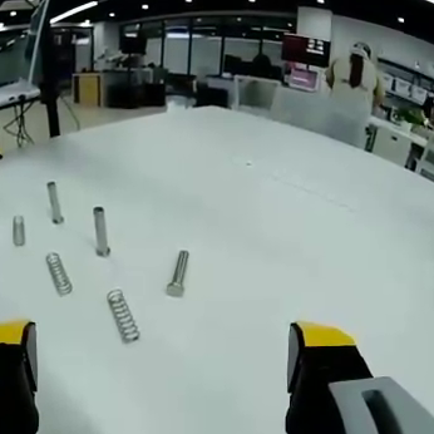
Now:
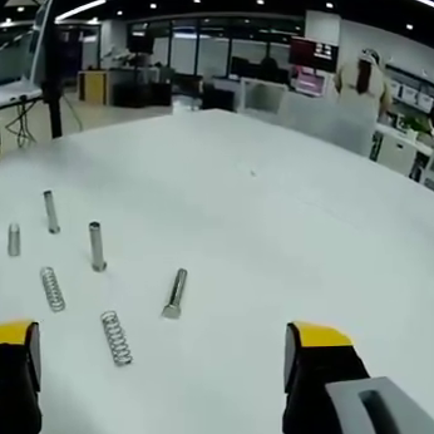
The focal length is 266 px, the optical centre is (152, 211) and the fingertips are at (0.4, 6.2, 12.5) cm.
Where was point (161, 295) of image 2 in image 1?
[164, 275]
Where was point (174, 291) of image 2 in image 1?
[177, 271]
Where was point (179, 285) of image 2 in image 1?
[181, 265]
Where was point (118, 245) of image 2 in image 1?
[121, 232]
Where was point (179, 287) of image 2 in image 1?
[182, 268]
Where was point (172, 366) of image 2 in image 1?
[178, 342]
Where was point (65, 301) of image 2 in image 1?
[72, 284]
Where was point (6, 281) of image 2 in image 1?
[12, 270]
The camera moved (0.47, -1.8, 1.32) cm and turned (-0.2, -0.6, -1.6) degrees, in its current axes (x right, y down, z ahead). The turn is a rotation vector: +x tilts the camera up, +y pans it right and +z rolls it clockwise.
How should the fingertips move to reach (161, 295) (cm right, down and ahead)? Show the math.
In image 1: (164, 275)
Lens distortion: small
Corrected for the turn = (164, 275) rotated by (0.2, 0.6, 1.6) degrees = (165, 274)
Parallax in y = 274 − 295 = -21 px
Pixels from centre = 274 − 211 = 63 px
Depth = (focal length × move down − pixels from centre × move ahead) / parallax = (266 × (-1.8) − 63 × 1.32) / (-21) = (-478.8 − 83.16) / (-21) = -561.96 / (-21) = 26.8 cm
Right of the camera ≈ 0.9 cm
Down from the camera ≈ 8.8 cm
Offset = (right, down, depth) − fingertips = (0.9, 8.8, 26.8) − (0.4, 6.2, 12.5) = (0.5, 2.6, 14.3) cm
Between the fingers? no
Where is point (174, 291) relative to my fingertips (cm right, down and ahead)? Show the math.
In image 1: (177, 271)
Lens distortion: too large to triangulate
Depth by eye ≈ 25.7 cm
Right of the camera ≈ 2.3 cm
Down from the camera ≈ 8.1 cm
Offset = (right, down, depth) − fingertips = (2.3, 8.1, 25.7) − (0.4, 6.2, 12.5) = (1.9, 1.9, 13.2) cm
Between the fingers? no
